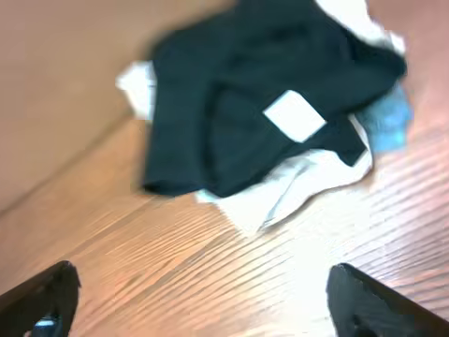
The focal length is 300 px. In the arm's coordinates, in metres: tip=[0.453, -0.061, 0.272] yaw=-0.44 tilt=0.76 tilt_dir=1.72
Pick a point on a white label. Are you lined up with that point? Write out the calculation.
White label: at (291, 112)
Spot straight below the gripper: (323, 239)
Offset right in the image: about 0.001 m
Offset up in the image: about 0.103 m
Image right, in the arm's axes = (cos(yaw), sin(yaw)) = (cos(-0.44), sin(-0.44)) = (0.905, -0.426)
Image up, in the arm's axes = (-sin(yaw), cos(yaw)) = (0.426, 0.905)
Move = offset right * image right + offset up * image up = 0.001 * (0.905, -0.426) + 0.103 * (0.426, 0.905) = (0.045, 0.093) m
New position = tip + move = (0.453, -0.061) + (0.045, 0.093) = (0.498, 0.032) m
Distance to move = sqrt(0.045^2 + 0.093^2) = 0.103 m
Lined up (within 0.02 m)? 0.103 >= 0.02, so no
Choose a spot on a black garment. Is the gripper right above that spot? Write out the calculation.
Black garment: at (270, 48)
Spot straight below the gripper: (323, 239)
Offset right in the image: about -0.013 m
Offset up in the image: about 0.165 m
Image right, in the arm's axes = (cos(yaw), sin(yaw)) = (cos(-0.44), sin(-0.44)) = (0.905, -0.426)
Image up, in the arm's axes = (-sin(yaw), cos(yaw)) = (0.426, 0.905)
Move = offset right * image right + offset up * image up = -0.013 * (0.905, -0.426) + 0.165 * (0.426, 0.905) = (0.059, 0.155) m
New position = tip + move = (0.453, -0.061) + (0.059, 0.155) = (0.512, 0.094) m
Distance to move = sqrt(0.059^2 + 0.155^2) = 0.166 m
Lined up (within 0.02 m)? 0.166 >= 0.02, so no
